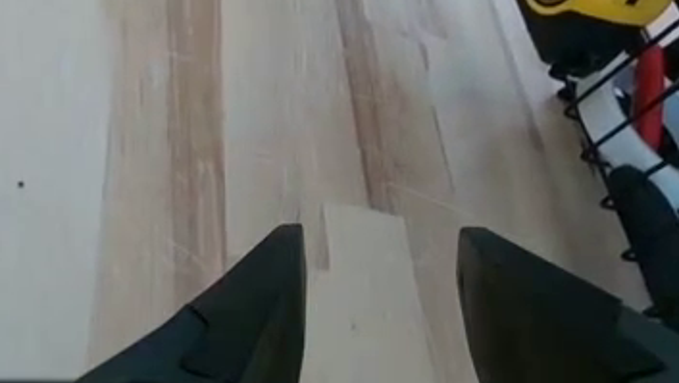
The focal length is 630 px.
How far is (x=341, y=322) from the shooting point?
9.27 inches

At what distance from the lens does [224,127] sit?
0.246m

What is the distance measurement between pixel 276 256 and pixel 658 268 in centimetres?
27.9

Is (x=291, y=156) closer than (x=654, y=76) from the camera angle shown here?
Yes

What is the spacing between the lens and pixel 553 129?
408mm

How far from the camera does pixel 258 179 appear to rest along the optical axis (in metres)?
0.244

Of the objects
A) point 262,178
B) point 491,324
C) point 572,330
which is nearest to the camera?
point 572,330

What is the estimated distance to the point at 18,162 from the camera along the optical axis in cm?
19.0

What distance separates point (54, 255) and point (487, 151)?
240mm

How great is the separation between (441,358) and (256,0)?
182 millimetres

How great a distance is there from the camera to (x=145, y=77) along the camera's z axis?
0.769 ft

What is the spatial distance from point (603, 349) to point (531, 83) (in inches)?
15.02

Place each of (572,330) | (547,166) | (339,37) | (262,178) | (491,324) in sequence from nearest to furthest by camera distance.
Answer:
(572,330) < (491,324) < (262,178) < (339,37) < (547,166)

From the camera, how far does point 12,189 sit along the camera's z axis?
0.608 ft

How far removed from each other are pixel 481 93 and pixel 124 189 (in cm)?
24.1

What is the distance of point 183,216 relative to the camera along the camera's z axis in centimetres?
21.6

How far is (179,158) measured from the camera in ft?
0.743

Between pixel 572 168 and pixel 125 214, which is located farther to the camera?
pixel 572 168

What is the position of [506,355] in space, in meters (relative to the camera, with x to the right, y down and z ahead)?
(0.022, 0.022, 0.086)

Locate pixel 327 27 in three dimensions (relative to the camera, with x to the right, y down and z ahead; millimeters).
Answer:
(-6, -85, 317)

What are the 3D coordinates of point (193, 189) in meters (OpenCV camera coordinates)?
(-0.053, -0.001, 0.224)

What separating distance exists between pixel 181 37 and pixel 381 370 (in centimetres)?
15.5

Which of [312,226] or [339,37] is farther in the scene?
[339,37]
